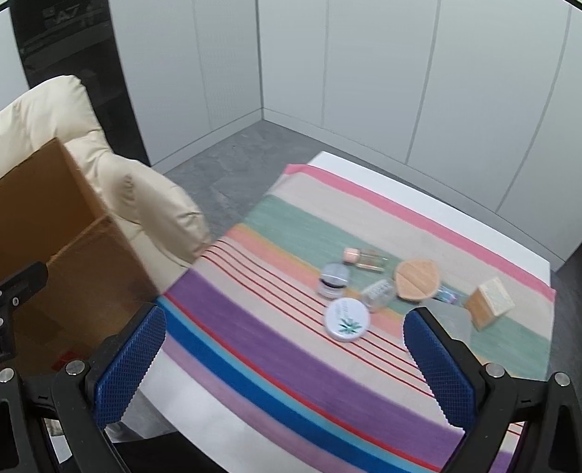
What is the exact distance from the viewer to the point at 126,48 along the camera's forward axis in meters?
0.78

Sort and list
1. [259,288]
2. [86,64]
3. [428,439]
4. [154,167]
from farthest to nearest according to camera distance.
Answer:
1. [154,167]
2. [86,64]
3. [259,288]
4. [428,439]

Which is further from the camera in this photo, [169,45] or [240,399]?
[169,45]

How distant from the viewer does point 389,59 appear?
916mm

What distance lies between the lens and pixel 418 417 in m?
0.26

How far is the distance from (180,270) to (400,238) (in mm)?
361

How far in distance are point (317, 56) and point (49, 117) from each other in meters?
1.11

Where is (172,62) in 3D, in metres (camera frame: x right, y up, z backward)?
(-0.502, 0.736, -0.979)

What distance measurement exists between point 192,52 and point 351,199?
3.468 ft

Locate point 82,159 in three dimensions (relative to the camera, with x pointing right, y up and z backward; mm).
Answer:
(-445, 160, -476)

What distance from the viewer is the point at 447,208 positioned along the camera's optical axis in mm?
478

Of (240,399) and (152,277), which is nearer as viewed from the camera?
(240,399)

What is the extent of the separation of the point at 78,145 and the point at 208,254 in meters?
0.41

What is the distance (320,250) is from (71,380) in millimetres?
378

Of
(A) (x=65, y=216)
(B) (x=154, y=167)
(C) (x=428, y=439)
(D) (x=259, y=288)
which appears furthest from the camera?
(B) (x=154, y=167)

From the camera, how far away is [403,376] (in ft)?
0.96

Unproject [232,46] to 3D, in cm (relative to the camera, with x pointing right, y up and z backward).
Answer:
(-28.3, 92.4, -115.3)

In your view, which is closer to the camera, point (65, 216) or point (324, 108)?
point (65, 216)

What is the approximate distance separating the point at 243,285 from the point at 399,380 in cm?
23.6

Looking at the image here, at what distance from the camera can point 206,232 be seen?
428mm

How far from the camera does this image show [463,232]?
44.1 centimetres

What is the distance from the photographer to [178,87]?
1074 mm

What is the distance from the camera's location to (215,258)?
40.3 cm
